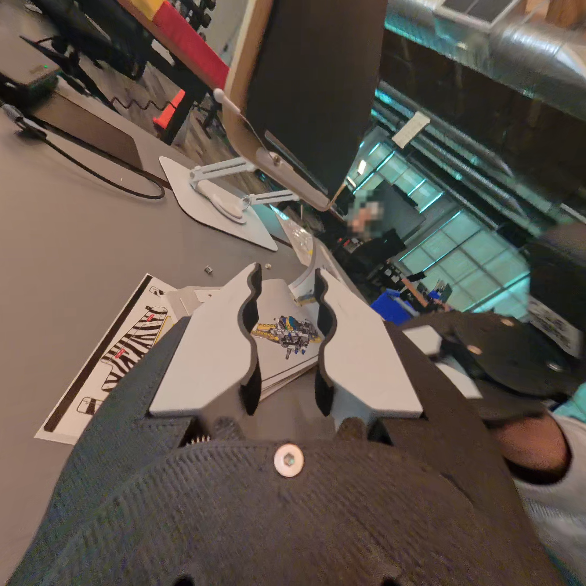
- quick check: point x=91, y=573 or point x=457, y=94 closer to cam?
- point x=91, y=573
- Could you check which is nearer to the camera, point x=502, y=190 or point x=219, y=160?
- point x=219, y=160
- Less than 30 feet between the lens and point x=406, y=38?
- yes
- In terms of distance to the camera, which is greater: point x=547, y=450 or point x=548, y=406?
- point x=547, y=450
